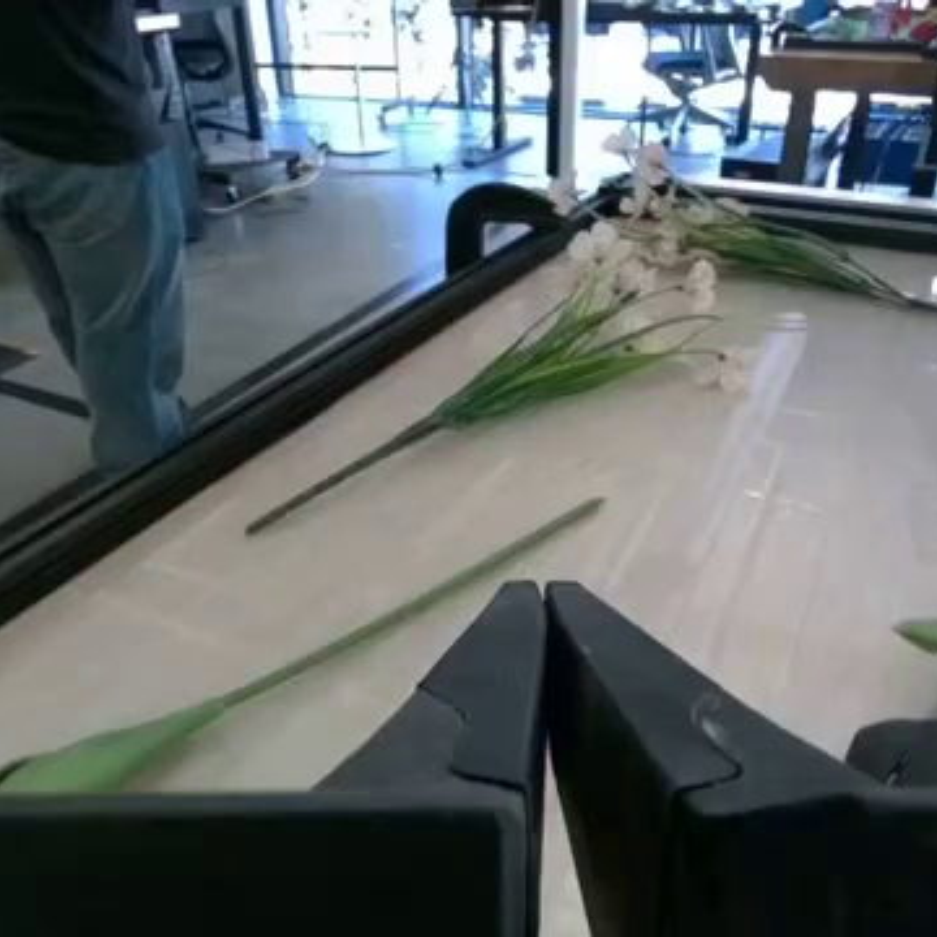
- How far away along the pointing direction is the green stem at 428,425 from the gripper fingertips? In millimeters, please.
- 314 mm
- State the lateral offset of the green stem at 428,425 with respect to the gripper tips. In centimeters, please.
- left: 2.8 cm
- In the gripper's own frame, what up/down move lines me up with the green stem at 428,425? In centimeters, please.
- down: 6.5 cm
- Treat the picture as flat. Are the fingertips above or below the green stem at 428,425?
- below
